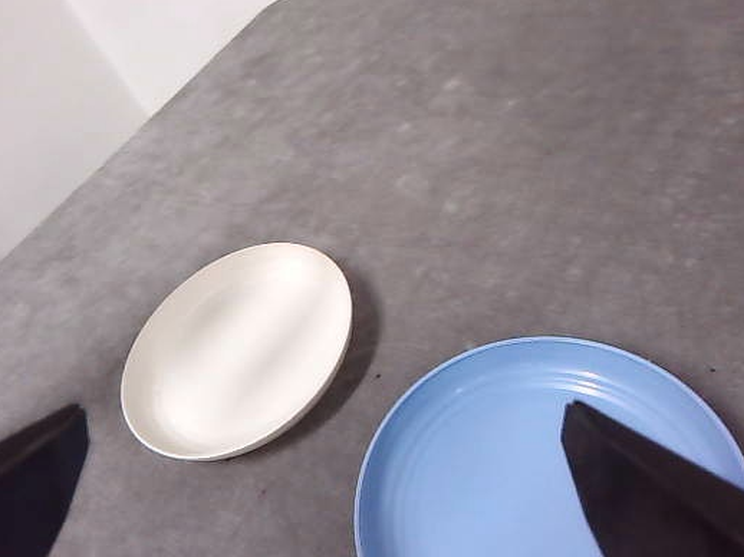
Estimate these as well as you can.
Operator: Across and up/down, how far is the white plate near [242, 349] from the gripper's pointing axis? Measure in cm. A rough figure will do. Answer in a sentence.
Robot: In the gripper frame, pointing the fingers straight at the white plate near [242, 349] calls for a shift of 7 cm left and 18 cm down.
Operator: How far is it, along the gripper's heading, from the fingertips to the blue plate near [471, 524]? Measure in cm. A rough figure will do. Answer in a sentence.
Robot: Along where the gripper points, the separation between its tips and the blue plate near [471, 524] is 18 cm.
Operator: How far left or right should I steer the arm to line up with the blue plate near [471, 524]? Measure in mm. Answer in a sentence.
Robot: For the fingers to line up with the blue plate near [471, 524], the hand should shift 81 mm right.
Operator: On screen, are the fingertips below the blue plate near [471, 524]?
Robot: No.
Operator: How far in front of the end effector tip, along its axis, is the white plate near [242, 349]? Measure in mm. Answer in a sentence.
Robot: The remaining forward travel before the fingers are even with the white plate near [242, 349] is 359 mm.
